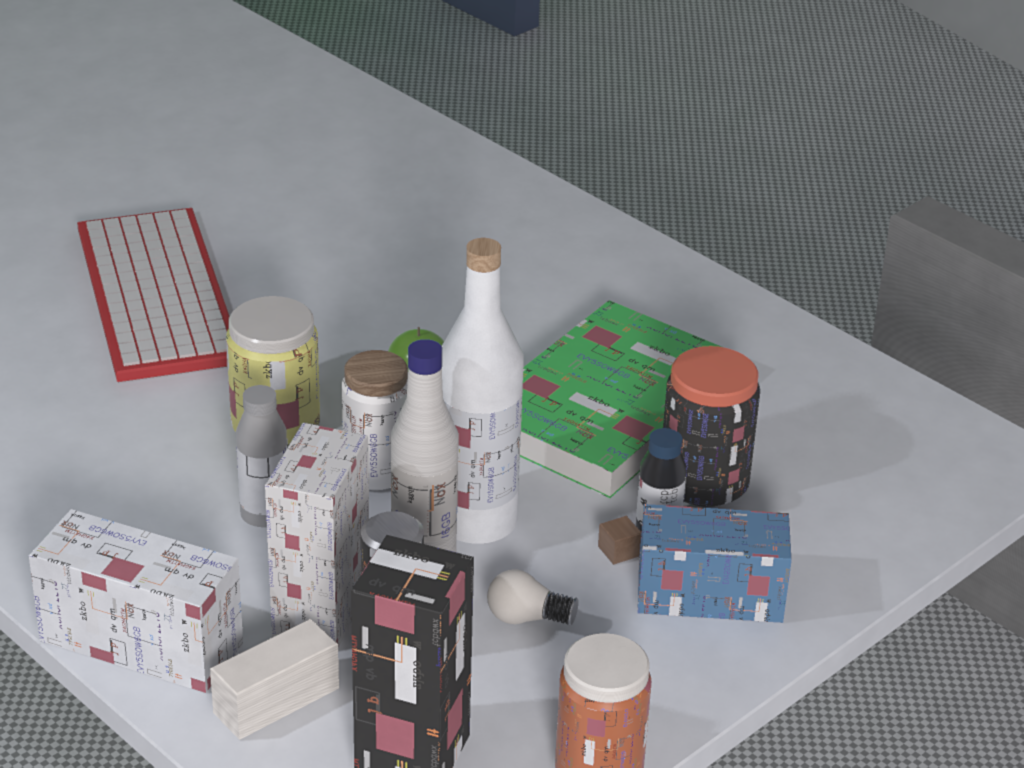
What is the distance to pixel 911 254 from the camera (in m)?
3.174

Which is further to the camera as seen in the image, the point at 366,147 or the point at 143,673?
the point at 366,147

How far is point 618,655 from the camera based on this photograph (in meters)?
1.732

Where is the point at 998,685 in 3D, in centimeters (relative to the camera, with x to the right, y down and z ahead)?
(72.1, 44.7, 323.8)

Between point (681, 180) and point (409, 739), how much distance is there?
9.142 ft

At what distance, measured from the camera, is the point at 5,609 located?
1937 millimetres

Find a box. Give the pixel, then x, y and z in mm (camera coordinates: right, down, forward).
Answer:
[412,656], at (-77, 211, 1692)

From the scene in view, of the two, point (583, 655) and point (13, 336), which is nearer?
point (583, 655)

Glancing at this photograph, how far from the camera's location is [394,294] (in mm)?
2365

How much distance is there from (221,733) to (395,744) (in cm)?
16.2

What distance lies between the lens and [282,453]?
200.3cm

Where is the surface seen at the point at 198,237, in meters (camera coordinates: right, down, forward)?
(-0.347, -0.162, 2.421)

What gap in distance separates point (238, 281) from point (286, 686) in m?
0.674

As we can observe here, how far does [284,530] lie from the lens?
1840 mm

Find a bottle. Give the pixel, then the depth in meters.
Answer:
(484,401), 1.934 meters

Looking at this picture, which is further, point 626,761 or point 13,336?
point 13,336

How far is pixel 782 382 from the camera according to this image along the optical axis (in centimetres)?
225.3

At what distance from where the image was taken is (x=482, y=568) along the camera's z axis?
2001 millimetres

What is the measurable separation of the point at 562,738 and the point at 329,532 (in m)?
0.261
